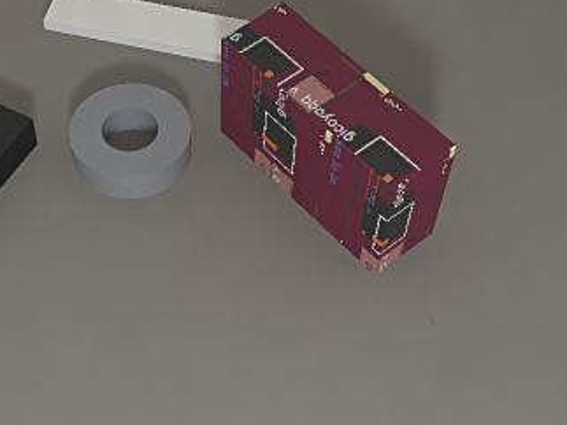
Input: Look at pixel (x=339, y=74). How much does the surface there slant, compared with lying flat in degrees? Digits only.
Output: 0
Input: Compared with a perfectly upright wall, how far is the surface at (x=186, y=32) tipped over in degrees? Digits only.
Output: 90
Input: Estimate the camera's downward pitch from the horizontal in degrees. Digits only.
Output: 54
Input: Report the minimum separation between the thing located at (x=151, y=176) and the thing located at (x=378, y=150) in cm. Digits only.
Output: 1.8
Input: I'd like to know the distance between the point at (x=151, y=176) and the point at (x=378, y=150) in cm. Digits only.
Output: 13.1
